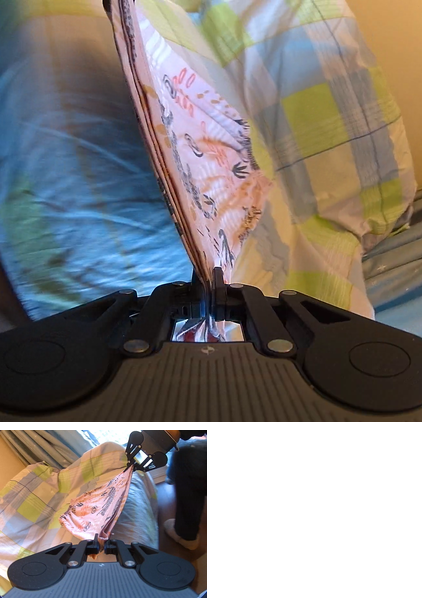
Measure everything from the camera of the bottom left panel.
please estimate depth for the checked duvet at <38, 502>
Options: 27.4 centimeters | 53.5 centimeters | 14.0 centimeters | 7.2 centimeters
53.5 centimeters
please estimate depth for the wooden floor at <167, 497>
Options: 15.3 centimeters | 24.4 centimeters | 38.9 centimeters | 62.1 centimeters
62.1 centimeters
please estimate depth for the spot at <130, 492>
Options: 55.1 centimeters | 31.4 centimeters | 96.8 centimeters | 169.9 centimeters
31.4 centimeters
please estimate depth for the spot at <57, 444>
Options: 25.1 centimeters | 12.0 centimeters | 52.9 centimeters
52.9 centimeters
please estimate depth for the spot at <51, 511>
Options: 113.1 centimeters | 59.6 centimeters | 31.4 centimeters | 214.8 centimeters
59.6 centimeters
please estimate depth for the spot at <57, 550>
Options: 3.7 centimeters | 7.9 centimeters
7.9 centimeters
